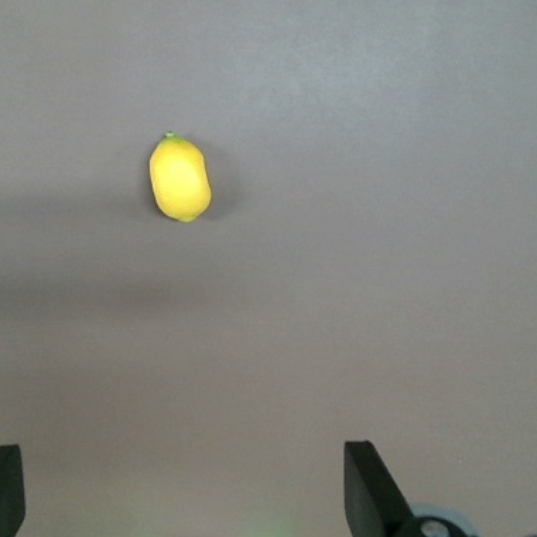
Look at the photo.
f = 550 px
<question>Splitting the photo down the middle, which half would be safe to throw away if the yellow lemon is needed, left or right?</question>
<answer>right</answer>
<question>Suppose the yellow lemon gets nudged to the right in the picture; would it end up more centred?</question>
<answer>yes</answer>
